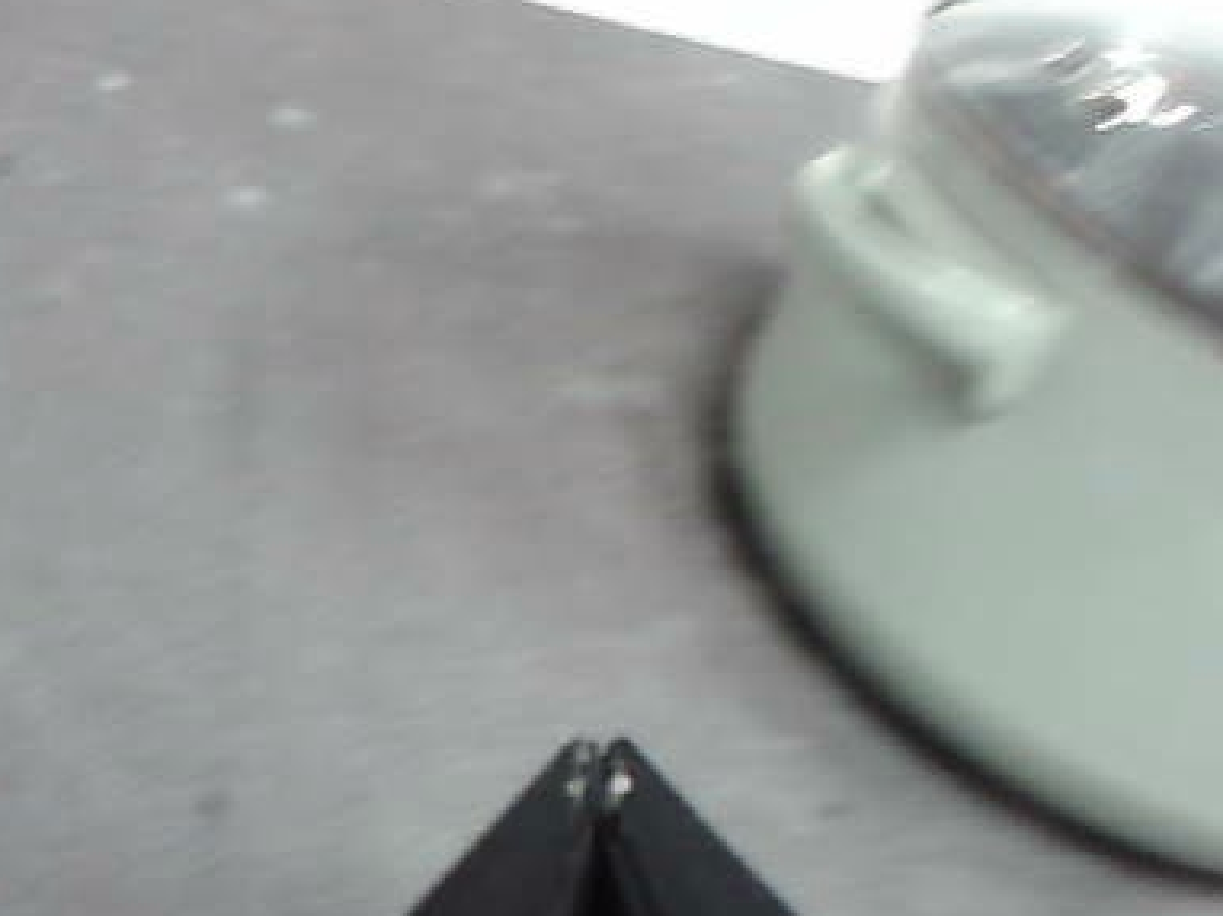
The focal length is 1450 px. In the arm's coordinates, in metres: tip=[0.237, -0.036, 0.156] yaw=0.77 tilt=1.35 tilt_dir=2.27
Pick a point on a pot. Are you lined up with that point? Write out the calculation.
Pot: at (1166, 398)
Going straight down, the gripper lands: below the picture
Gap right in the picture ≈ 0.126 m
Gap up in the picture ≈ 0.163 m
Picture right, in the arm's axes = (cos(yaw), sin(yaw)) = (cos(0.77), sin(0.77)) = (0.718, 0.696)
Picture up, in the arm's axes = (-sin(yaw), cos(yaw)) = (-0.696, 0.718)
Move = gap right · picture right + gap up · picture up = 0.126 · (0.718, 0.696) + 0.163 · (-0.696, 0.718) = (-0.023, 0.205) m
New position = tip + move = (0.237, -0.036) + (-0.023, 0.205) = (0.214, 0.169) m
Distance to move = √((-0.023)² + 0.205²) = 0.206 m
Lined up (within 0.02 m)? 0.206 ≥ 0.02, so no
